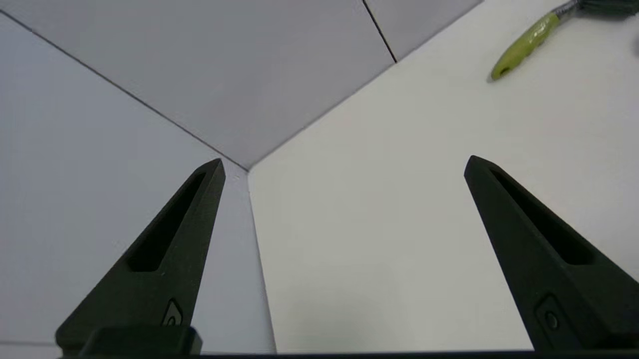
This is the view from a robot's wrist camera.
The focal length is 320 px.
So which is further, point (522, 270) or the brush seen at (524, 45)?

brush seen at (524, 45)

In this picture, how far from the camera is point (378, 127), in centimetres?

59

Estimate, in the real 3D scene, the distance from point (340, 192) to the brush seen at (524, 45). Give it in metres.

0.36

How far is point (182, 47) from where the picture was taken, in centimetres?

53

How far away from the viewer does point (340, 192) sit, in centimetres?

57

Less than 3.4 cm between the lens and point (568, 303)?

No.

